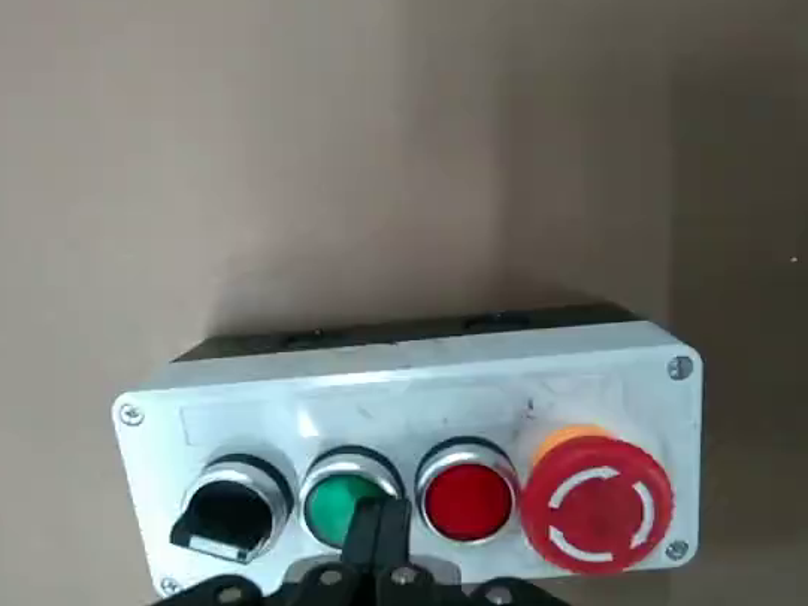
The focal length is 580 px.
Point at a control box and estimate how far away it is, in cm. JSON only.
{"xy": [538, 432], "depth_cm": 16.4}
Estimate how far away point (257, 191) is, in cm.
21.5
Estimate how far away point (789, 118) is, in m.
0.205
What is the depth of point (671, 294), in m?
0.221
